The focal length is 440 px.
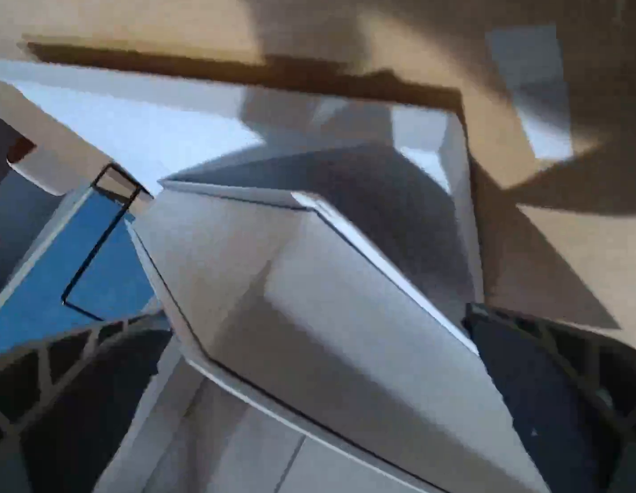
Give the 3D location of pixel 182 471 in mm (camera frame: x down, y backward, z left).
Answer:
(986, -1888, 588)

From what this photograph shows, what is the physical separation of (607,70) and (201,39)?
0.126 m

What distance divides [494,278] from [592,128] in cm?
12.9

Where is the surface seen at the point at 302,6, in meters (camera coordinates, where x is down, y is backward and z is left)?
(-0.062, -0.105, 0.004)

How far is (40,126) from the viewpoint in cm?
49.9

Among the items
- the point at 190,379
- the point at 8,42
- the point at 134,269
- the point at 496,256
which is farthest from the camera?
the point at 190,379

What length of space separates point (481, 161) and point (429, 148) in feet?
0.117

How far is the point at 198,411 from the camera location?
2005 mm

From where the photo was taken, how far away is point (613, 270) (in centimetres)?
14.8

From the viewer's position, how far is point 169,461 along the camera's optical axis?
1.959 metres

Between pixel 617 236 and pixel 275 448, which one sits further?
pixel 275 448

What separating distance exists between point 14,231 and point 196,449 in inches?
184.61

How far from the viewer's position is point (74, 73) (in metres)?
0.194

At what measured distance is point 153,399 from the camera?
1.913 metres

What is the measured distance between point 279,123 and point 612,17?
0.089 metres

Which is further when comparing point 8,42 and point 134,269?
point 134,269

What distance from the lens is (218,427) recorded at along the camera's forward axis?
6.231ft

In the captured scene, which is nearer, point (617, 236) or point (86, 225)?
point (617, 236)

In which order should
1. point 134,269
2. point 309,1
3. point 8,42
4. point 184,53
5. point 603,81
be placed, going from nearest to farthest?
point 603,81, point 309,1, point 184,53, point 8,42, point 134,269

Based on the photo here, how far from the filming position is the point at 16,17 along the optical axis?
21.0 centimetres

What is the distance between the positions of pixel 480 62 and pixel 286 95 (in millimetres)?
59

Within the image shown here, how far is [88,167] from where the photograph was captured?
0.588m

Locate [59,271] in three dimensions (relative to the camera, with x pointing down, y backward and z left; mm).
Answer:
(29, -440, 269)
